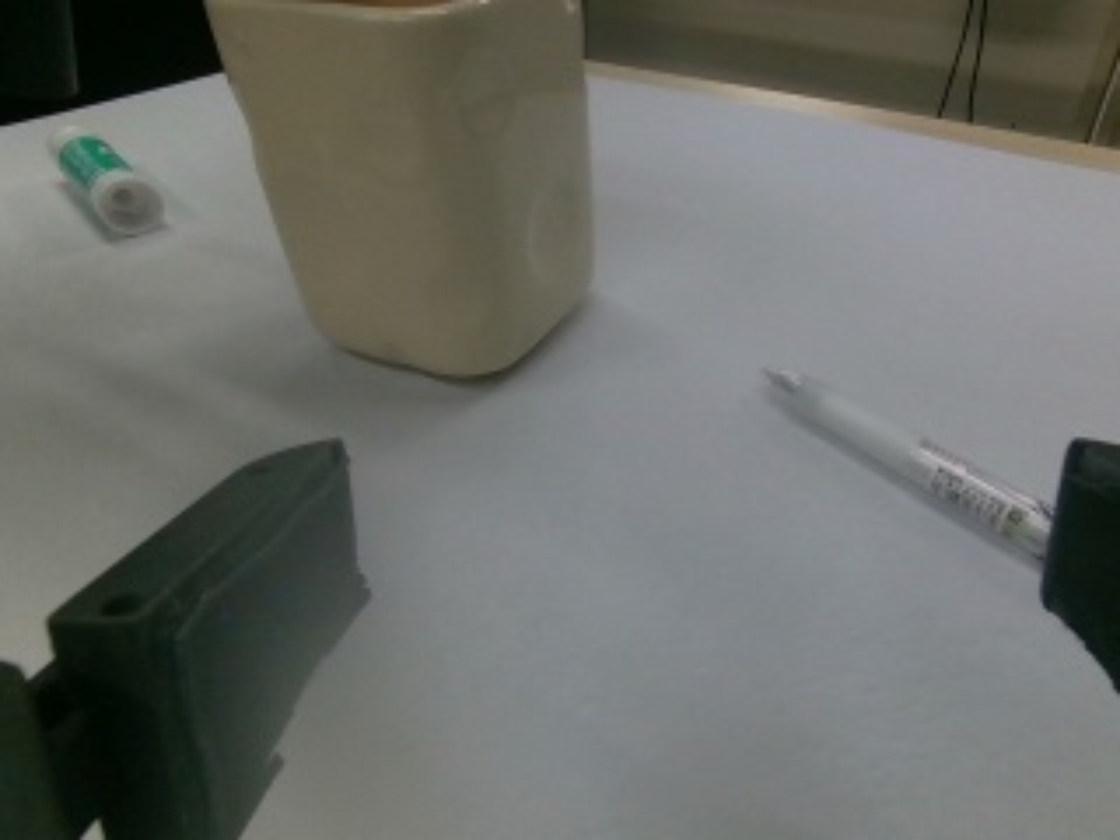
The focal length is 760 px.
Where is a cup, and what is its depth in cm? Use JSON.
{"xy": [411, 99], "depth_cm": 17.7}
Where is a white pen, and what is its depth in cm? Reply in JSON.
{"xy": [932, 467], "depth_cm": 19.3}
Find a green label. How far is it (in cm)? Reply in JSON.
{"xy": [85, 155], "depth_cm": 33.5}
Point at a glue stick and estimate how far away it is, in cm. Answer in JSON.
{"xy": [120, 197], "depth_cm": 32.6}
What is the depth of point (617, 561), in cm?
18.1
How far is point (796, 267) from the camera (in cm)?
29.2
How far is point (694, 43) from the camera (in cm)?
152.8
